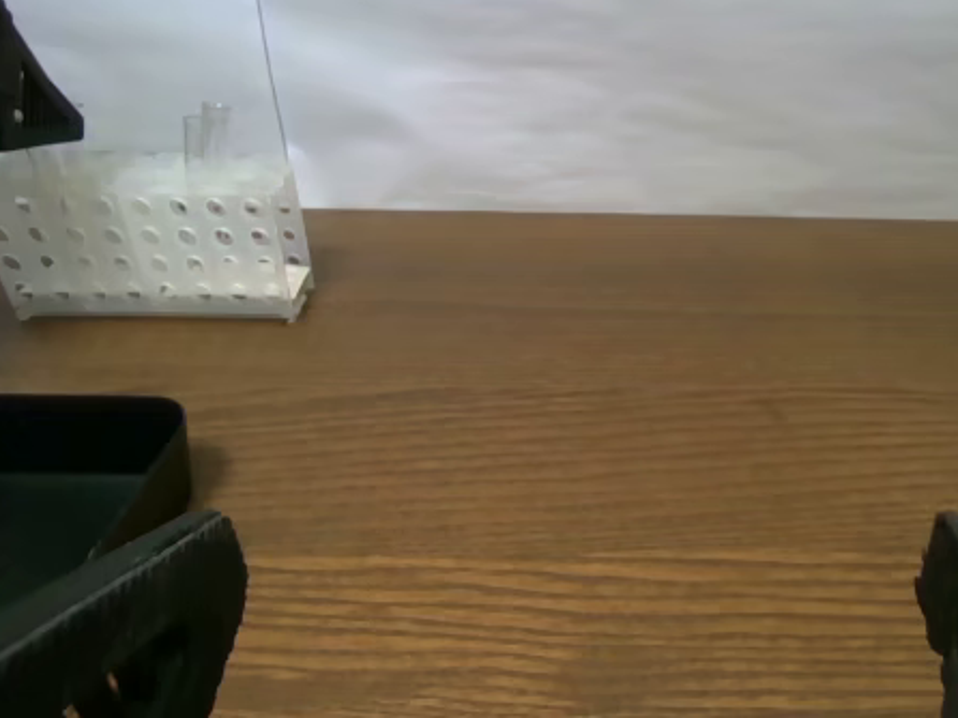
what's the forward distance to the white perforated rack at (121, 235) from the fingertips along the gripper's pointing direction
In cm, please.
=> That'd be 32.9 cm.
Straight-line distance, gripper fingertips to the black tray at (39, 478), in cm?
=> 34.9 cm, roughly.
Side offset from my fingertips to the white perforated rack, in cm?
=> 28.7 cm left, roughly.
